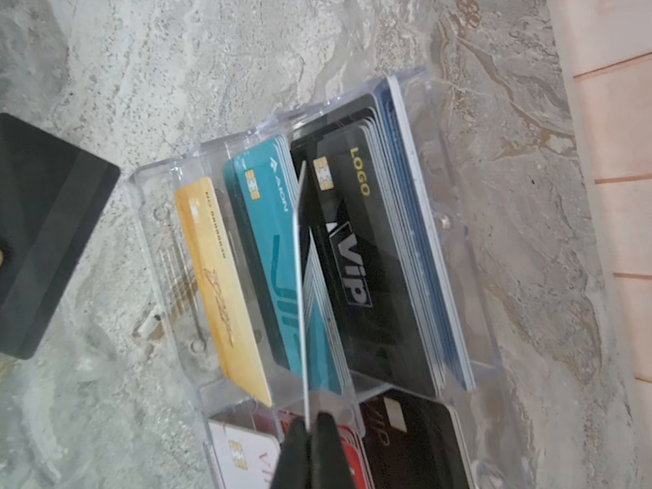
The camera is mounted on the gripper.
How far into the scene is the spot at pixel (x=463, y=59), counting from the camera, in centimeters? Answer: 27.1 cm
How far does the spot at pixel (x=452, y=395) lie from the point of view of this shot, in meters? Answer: 0.149 m
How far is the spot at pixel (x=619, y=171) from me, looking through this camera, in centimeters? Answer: 33.3 cm
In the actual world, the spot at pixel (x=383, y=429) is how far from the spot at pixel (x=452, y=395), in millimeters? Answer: 39 mm
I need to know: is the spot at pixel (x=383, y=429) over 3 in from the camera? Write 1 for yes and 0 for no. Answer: 1
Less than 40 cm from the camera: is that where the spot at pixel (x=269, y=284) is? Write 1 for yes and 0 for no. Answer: 1
